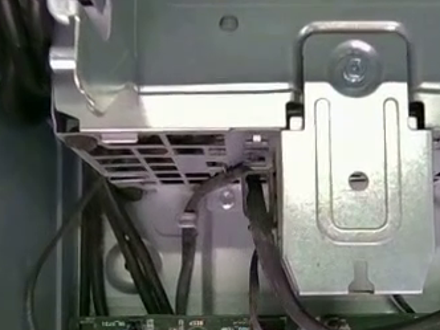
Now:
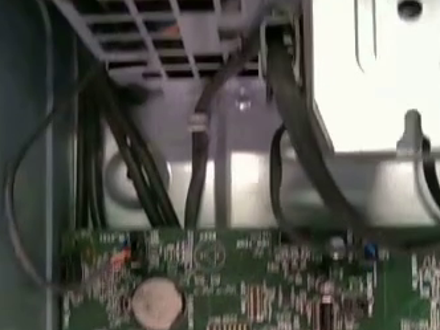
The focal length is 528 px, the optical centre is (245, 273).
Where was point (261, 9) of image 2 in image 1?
[242, 155]
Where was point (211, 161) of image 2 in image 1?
[198, 251]
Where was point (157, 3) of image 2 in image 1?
[156, 150]
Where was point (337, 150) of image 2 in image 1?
[301, 293]
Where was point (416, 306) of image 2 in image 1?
out of view
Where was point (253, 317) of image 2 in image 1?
out of view
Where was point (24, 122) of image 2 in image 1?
[40, 234]
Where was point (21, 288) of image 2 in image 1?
out of view
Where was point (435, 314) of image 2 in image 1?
out of view
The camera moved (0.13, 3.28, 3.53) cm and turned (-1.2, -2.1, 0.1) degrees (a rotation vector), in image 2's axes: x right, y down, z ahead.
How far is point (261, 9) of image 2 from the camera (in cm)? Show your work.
Match in image 1: (242, 155)
Lens distortion: small
With the camera's turn undone = (242, 155) rotated by (1.2, 2.1, -0.1) degrees = (261, 143)
Parallax in y = 143 − 9 = 134 px
Pixels from centre = 143 − 273 = -130 px
Depth = (focal length × move down − pixels from centre × move ahead) / parallax = (528 × 3.28 − (-130) × 3.53) / 134 = (1731.84 − (-458.9)) / 134 = 2190.74 / 134 = 16.3 cm
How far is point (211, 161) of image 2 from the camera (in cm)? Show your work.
Match in image 1: (198, 251)
Lens distortion: small
With the camera's turn undone = (198, 251) rotated by (1.2, 2.1, -0.1) degrees = (217, 240)
Parallax in y = 240 − 161 = 79 px
Pixels from centre = 240 − 273 = -33 px
Depth = (focal length × move down − pixels from centre × move ahead) / parallax = (528 × 3.28 − (-33) × 3.53) / 79 = (1731.84 − (-116.49)) / 79 = 1848.33 / 79 = 23.4 cm
